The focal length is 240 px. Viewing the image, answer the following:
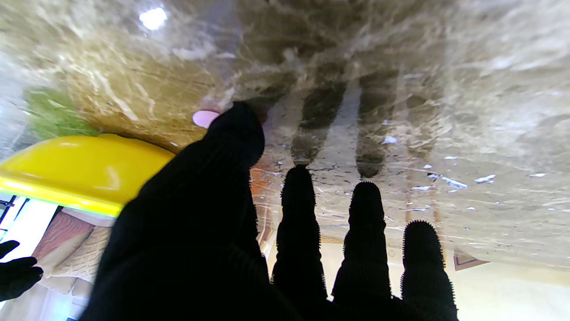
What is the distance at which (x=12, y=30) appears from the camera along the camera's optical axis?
8.4 centimetres

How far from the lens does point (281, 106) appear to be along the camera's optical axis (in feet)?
0.320

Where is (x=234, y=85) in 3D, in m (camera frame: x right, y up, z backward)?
(-0.020, 0.029, -0.091)

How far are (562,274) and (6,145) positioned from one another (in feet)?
2.735

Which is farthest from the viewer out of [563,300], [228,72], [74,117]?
[563,300]

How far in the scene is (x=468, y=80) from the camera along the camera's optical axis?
0.069 meters

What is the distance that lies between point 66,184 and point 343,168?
144 mm

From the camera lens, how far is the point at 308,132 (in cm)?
11.3

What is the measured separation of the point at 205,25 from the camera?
6.8cm

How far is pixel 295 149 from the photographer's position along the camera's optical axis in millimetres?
134

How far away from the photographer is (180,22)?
0.068 m

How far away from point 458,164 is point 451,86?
0.059 metres

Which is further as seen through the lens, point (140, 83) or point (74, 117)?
point (74, 117)

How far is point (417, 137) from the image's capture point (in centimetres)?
10.1

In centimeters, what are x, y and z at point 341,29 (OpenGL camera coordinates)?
(1.3, 3.4, -6.1)

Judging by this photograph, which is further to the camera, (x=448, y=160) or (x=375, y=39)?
(x=448, y=160)

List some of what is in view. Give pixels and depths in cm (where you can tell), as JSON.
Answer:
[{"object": "loose pink candy", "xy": [203, 117]}, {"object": "yellow dish", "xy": [85, 165], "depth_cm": 12.5}]

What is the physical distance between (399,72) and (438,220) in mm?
201
